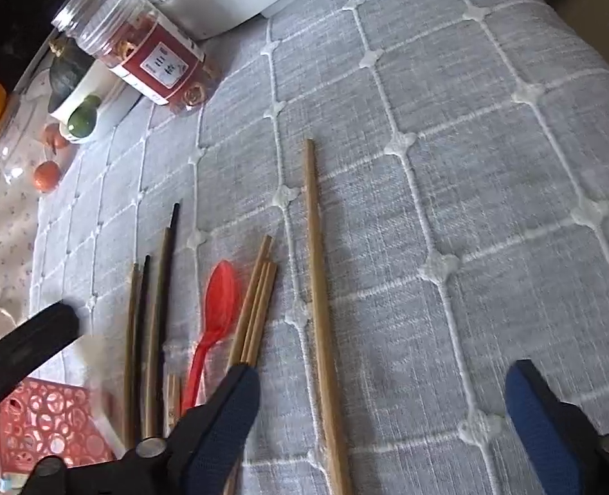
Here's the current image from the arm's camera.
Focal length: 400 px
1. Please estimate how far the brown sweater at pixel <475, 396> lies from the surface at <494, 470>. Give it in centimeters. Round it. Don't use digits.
Not in this picture
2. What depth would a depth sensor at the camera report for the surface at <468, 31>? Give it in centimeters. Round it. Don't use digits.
Nineteen centimetres
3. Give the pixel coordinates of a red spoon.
<215, 318>
